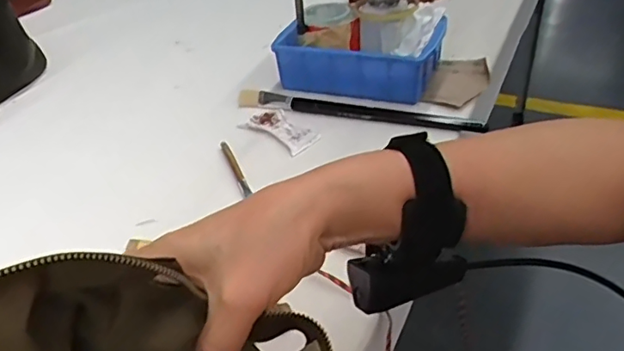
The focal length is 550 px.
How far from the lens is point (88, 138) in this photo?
2.346ft

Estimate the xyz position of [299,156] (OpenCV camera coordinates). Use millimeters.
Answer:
(-14, -21, 603)

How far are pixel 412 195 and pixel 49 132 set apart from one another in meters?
0.586

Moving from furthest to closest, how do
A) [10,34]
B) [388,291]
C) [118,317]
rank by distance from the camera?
[10,34] > [388,291] > [118,317]

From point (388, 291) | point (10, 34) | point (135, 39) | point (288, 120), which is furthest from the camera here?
point (135, 39)

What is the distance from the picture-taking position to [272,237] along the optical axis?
26.8 centimetres

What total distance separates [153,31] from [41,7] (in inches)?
10.92

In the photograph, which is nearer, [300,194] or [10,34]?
[300,194]

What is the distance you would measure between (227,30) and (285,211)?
62.9cm

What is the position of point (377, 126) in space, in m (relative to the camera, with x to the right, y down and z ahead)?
(0.075, -0.056, 0.626)

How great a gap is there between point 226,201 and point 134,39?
473 millimetres

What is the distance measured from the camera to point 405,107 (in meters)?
0.636

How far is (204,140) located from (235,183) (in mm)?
107

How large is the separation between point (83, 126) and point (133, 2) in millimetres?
417

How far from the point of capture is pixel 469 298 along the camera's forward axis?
1.703ft

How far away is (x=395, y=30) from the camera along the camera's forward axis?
0.682m

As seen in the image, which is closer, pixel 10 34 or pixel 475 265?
pixel 475 265

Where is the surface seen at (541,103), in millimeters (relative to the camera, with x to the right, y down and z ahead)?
(778, -244, 1869)

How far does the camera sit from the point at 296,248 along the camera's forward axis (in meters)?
0.270

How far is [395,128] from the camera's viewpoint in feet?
2.039

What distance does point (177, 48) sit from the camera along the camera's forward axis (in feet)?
2.787

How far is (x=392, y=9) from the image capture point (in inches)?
26.62

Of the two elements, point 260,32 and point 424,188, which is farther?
point 260,32
